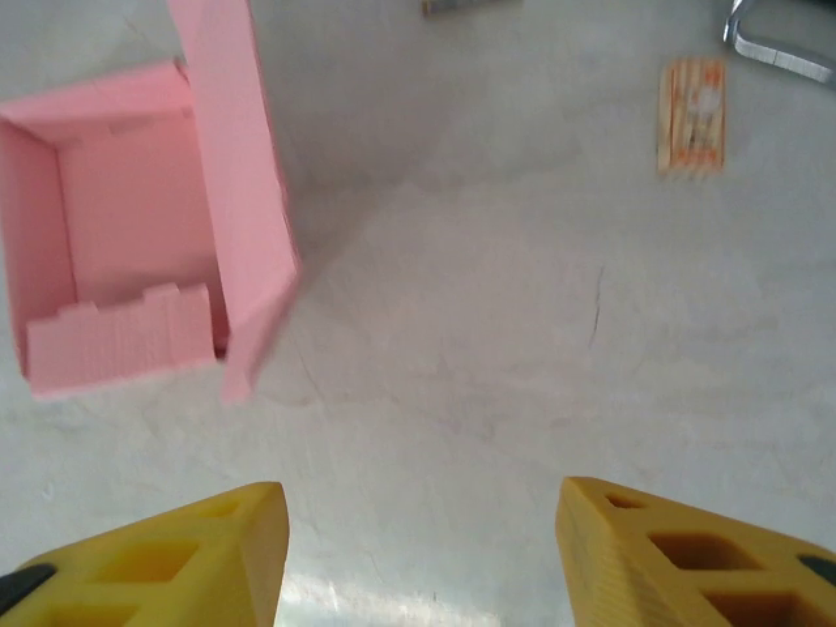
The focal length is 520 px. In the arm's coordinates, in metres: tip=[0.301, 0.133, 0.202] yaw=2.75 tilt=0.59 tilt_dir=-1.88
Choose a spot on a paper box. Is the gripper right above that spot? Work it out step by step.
Paper box: at (127, 235)
Where the gripper would land: (438, 424)
Error right in the picture ~ -0.182 m
Error up in the picture ~ 0.111 m
Picture right, in the arm's axes = (cos(yaw), sin(yaw)) = (cos(2.75), sin(2.75)) = (-0.924, 0.382)
Picture up, in the arm's axes = (-sin(yaw), cos(yaw)) = (-0.382, -0.924)
Move = error right * picture right + error up * picture up = -0.182 * (-0.924, 0.382) + 0.111 * (-0.382, -0.924) = (0.126, -0.172) m
Target = tip + move = (0.301, 0.133) + (0.126, -0.172) = (0.427, -0.039) m
Distance to move = sqrt(0.126**2 + (-0.172)**2) = 0.213 m
Lined up (within 0.02 m)? 0.213 >= 0.02, so no
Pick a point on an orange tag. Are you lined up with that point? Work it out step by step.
Orange tag: at (691, 116)
Where the gripper would land: (438, 424)
Error right in the picture ~ 0.137 m
Error up in the picture ~ 0.159 m
Picture right, in the arm's axes = (cos(yaw), sin(yaw)) = (cos(2.75), sin(2.75)) = (-0.924, 0.382)
Picture up, in the arm's axes = (-sin(yaw), cos(yaw)) = (-0.382, -0.924)
Move = error right * picture right + error up * picture up = 0.137 * (-0.924, 0.382) + 0.159 * (-0.382, -0.924) = (-0.187, -0.095) m
Target = tip + move = (0.301, 0.133) + (-0.187, -0.095) = (0.114, 0.038) m
Distance to move = sqrt((-0.187)**2 + (-0.095)**2) = 0.210 m
Lined up (within 0.02 m)? 0.210 >= 0.02, so no
